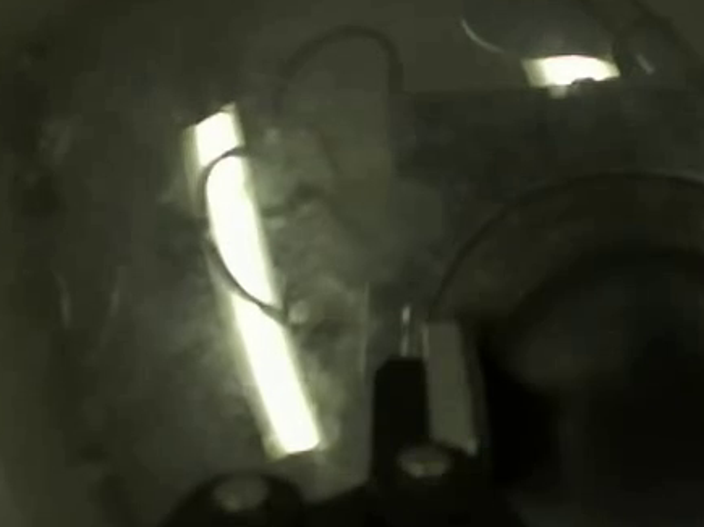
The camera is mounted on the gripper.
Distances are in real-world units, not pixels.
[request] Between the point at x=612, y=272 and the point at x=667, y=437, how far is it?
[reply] 23 millimeters
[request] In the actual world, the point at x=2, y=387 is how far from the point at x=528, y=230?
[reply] 102 millimeters
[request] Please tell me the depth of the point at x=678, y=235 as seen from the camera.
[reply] 166 millimeters
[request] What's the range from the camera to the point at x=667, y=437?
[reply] 155 millimeters
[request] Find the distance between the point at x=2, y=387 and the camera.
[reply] 216 millimeters
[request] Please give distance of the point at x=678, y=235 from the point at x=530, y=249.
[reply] 21 millimeters
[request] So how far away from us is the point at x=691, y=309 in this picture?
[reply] 156 millimeters
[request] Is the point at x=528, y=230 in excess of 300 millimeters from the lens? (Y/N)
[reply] N
